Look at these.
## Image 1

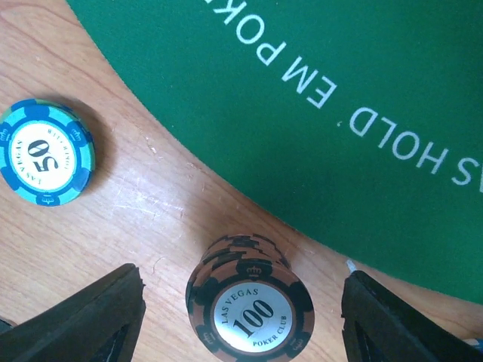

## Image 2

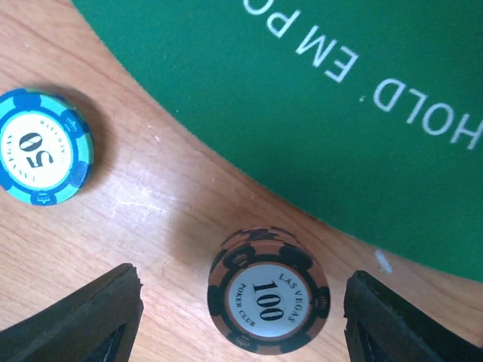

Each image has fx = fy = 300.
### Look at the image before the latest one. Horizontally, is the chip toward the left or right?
left

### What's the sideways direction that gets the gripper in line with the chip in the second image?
left

